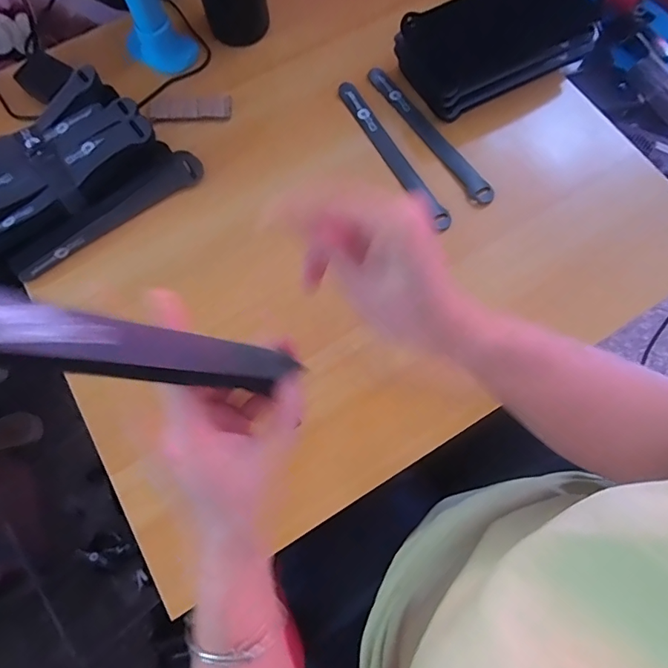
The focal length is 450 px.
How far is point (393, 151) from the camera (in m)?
0.452
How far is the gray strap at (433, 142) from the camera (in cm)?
46.1
